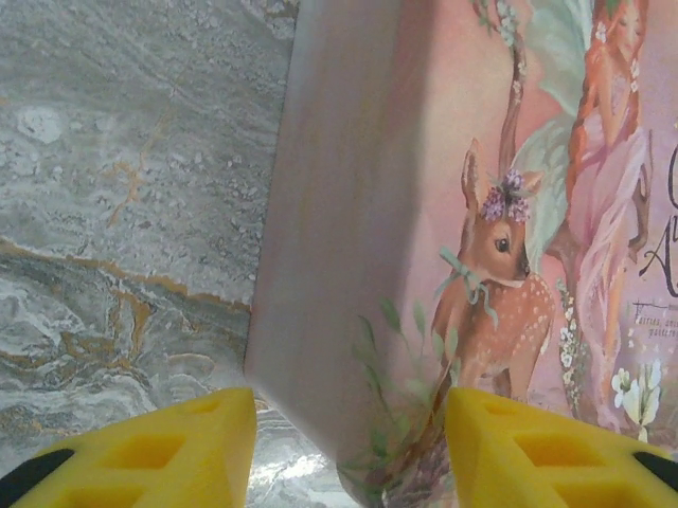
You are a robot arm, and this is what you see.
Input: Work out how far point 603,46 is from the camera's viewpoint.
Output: 12.1 cm.
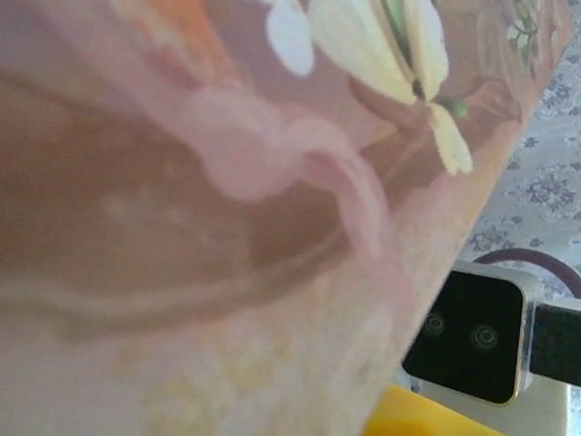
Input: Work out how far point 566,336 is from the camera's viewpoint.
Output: 17.3 cm.
